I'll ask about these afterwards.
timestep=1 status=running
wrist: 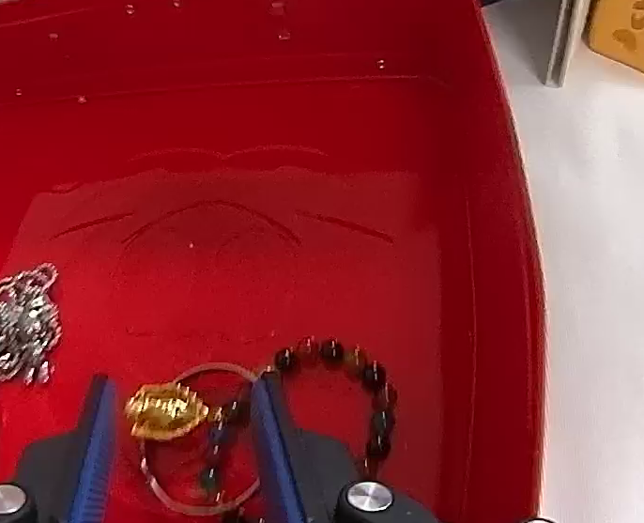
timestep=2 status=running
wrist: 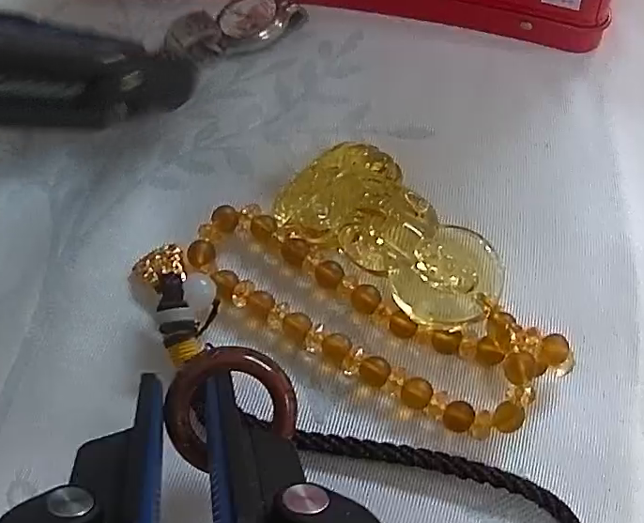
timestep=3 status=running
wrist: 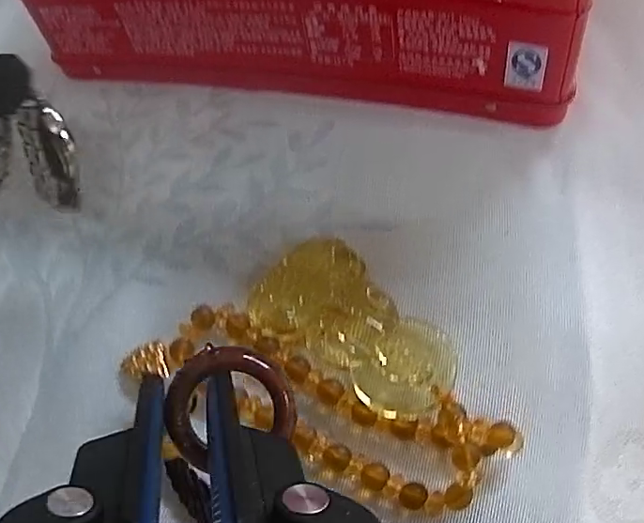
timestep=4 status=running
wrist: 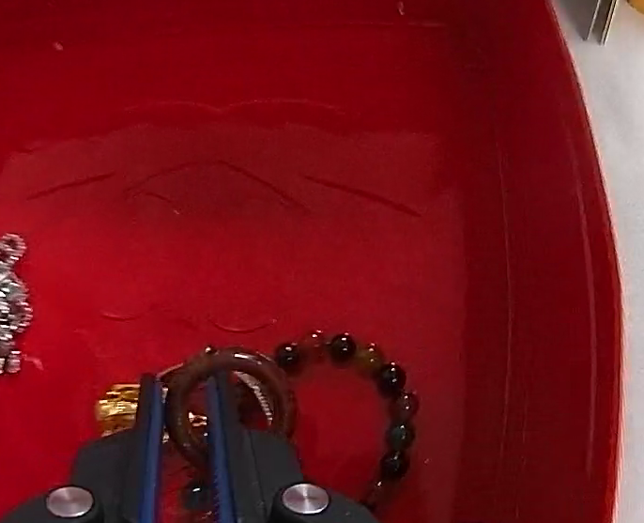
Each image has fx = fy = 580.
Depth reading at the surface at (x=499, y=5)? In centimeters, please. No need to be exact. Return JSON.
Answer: {"answer_cm": 16}
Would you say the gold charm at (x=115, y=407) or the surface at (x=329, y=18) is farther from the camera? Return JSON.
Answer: {"answer": "surface at (x=329, y=18)"}
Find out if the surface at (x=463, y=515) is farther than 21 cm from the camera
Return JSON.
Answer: {"answer": false}
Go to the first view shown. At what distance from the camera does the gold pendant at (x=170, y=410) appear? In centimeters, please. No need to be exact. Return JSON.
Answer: {"answer_cm": 17}
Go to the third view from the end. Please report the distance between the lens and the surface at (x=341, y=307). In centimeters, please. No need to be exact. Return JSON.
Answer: {"answer_cm": 16}
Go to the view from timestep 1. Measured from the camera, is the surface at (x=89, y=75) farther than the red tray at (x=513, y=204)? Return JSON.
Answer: {"answer": true}
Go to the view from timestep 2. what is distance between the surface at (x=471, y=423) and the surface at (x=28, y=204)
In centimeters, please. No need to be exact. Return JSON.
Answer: {"answer_cm": 16}
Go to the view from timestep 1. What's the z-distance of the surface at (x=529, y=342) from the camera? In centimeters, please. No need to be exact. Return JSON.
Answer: {"answer_cm": 12}
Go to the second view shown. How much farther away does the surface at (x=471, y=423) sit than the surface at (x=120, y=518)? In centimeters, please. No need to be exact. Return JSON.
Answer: {"answer_cm": 6}
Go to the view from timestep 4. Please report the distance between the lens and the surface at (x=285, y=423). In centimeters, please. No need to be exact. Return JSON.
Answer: {"answer_cm": 13}
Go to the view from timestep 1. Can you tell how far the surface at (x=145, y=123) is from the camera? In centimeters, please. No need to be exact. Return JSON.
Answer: {"answer_cm": 25}
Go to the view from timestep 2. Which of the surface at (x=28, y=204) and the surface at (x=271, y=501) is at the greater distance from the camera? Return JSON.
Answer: {"answer": "surface at (x=28, y=204)"}
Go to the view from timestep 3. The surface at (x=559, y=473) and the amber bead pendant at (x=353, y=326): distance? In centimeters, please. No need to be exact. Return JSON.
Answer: {"answer_cm": 8}
